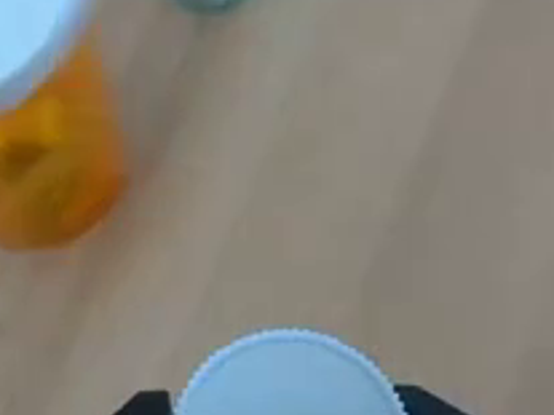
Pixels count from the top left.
true distance the point at (57, 389) to the point at (44, 191) (centimeters) ... 4
straight-line distance the point at (116, 113) to the point at (319, 78) (centimeters) ... 4
the point at (319, 78) distance to camera (centimeters) ... 19
the point at (57, 389) depth value (centimeters) ... 16
the point at (458, 108) vs the point at (44, 191) closest ... point at (44, 191)
the point at (145, 41) → the point at (458, 108) length (centimeters) ... 7
the point at (116, 113) camera depth (centimeters) ... 18
